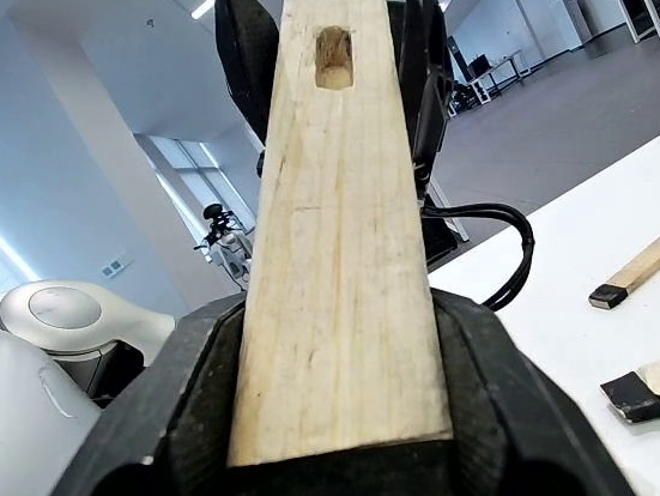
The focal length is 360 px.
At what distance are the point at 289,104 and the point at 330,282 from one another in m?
0.058

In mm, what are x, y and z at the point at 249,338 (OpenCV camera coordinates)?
(-16, 18, 71)

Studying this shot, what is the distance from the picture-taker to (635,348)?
0.996 feet

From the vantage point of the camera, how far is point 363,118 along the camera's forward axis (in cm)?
10.4

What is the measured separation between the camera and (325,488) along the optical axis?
0.058 m

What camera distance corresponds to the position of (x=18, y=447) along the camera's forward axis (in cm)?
16.7

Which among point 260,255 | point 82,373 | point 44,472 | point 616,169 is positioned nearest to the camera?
point 260,255

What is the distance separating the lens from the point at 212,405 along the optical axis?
62 mm

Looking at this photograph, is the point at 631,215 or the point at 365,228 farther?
the point at 631,215

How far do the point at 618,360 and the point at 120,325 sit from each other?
405mm

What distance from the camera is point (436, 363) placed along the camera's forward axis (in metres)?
0.066

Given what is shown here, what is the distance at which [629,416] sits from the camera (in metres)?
0.241

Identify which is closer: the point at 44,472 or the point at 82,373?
the point at 44,472

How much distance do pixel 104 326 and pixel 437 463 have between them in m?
0.257

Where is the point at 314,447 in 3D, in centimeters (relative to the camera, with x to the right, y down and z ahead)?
(-0.3, 3.4, 6.0)

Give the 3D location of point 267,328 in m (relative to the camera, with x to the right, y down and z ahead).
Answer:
(-0.012, 0.016, 0.072)

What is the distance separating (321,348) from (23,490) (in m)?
0.185

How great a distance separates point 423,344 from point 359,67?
0.086 meters

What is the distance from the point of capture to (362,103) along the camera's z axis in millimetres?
106

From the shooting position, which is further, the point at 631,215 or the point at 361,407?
the point at 631,215

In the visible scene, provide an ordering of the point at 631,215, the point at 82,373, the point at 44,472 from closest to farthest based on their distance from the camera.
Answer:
1. the point at 44,472
2. the point at 82,373
3. the point at 631,215

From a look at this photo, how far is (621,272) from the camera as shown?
0.377 m

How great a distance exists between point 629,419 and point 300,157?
303 mm
